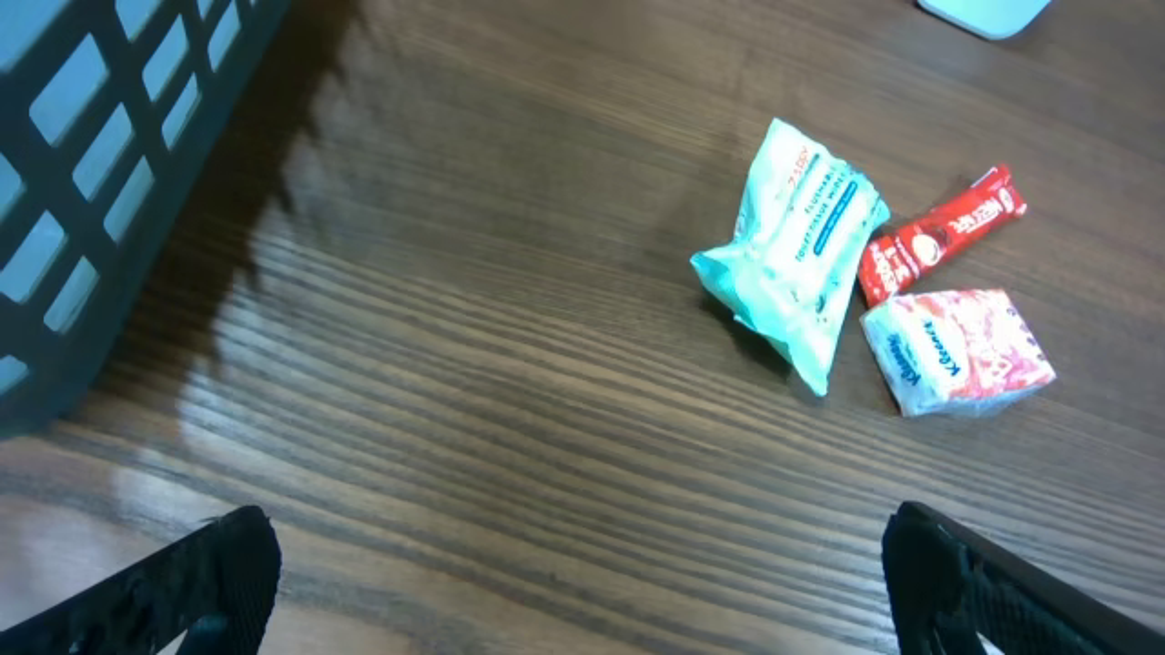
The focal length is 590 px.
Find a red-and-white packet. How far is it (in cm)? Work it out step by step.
Pixel: (900, 257)
Edges: (925, 214), (950, 255)
Size in the image = sqrt((950 - 925)^2 + (255 - 214)^2) = 48 px
Physical size ≈ 2.6 cm
Distance = focal length * physical size / size in the image = 590 * 2.6 / 48 = 32.0 cm
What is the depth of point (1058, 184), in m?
0.39
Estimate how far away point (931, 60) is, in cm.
41.4
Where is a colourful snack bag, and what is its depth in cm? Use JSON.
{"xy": [960, 357], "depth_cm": 26.7}
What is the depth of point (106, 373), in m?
0.20
